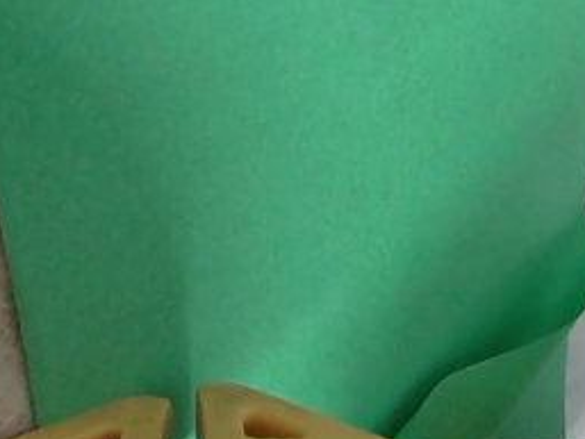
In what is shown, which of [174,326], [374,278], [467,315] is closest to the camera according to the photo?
[174,326]

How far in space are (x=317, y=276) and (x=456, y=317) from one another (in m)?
0.037

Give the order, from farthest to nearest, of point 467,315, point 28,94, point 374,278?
1. point 467,315
2. point 374,278
3. point 28,94

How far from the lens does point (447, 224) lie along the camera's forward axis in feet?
0.397

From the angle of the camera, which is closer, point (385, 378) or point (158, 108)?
point (158, 108)

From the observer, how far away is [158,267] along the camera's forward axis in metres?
0.084

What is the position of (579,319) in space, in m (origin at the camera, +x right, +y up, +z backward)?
(0.051, -0.017, -0.172)

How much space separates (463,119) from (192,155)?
0.044m

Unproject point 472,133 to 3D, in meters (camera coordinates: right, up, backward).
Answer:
(0.022, 0.011, -0.116)

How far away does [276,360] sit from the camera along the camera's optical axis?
10.5cm

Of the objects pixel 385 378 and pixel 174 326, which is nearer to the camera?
pixel 174 326

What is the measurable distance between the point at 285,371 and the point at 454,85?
0.128ft

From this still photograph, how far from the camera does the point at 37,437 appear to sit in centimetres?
8.0

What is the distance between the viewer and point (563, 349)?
0.532ft

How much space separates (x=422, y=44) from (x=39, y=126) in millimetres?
49

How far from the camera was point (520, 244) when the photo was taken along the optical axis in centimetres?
14.0

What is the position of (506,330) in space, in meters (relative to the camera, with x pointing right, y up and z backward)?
(0.033, -0.017, -0.149)

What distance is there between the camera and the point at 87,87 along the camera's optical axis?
0.226 ft

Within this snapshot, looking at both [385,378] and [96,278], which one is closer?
[96,278]

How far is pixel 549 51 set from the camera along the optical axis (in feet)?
0.399

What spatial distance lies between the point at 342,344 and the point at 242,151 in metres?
0.038

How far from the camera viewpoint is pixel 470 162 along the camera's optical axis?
0.119 meters
